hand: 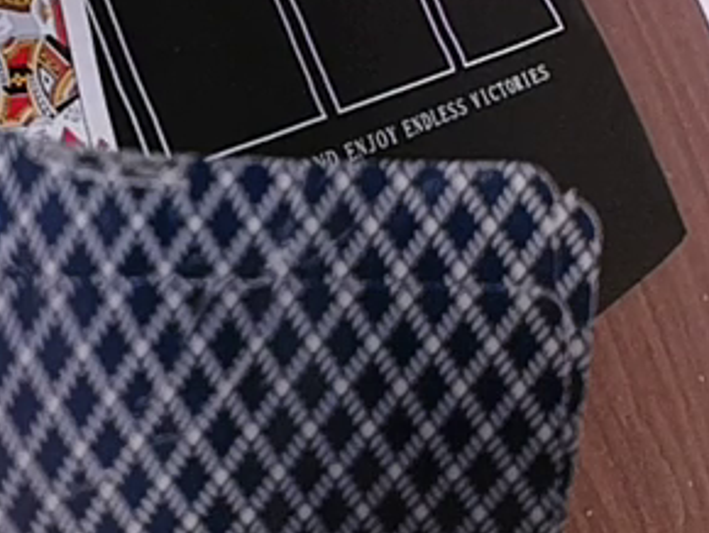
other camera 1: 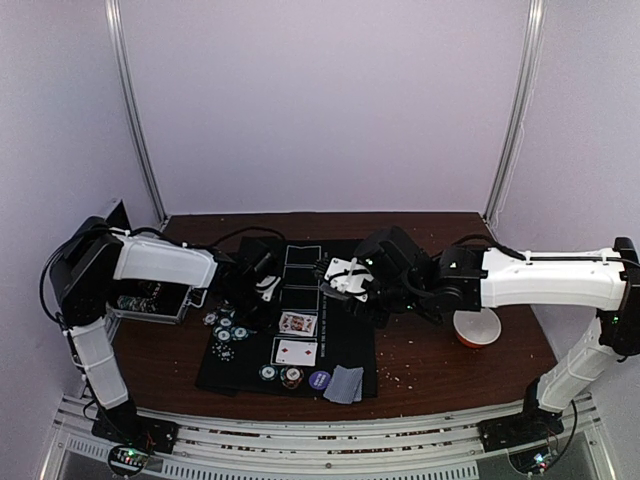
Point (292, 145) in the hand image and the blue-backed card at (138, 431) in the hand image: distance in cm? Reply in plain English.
Straight-line distance, point (292, 145) in the hand image to the blue-backed card at (138, 431) in the hand image: 26.9 centimeters.
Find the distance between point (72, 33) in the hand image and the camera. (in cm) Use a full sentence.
The image puts point (72, 33) in the hand image at a depth of 26.3 centimeters.
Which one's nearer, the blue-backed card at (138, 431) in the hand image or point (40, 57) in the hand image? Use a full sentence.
From the camera's viewpoint, the closer of the blue-backed card at (138, 431) in the hand image and point (40, 57) in the hand image is the blue-backed card at (138, 431) in the hand image.
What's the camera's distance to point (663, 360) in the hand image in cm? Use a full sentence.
The distance from the camera to point (663, 360) in the hand image is 43.2 centimeters.
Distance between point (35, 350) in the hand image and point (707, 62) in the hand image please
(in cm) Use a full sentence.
Between point (35, 350) in the hand image and point (707, 62) in the hand image, the distance is 55.4 centimeters.
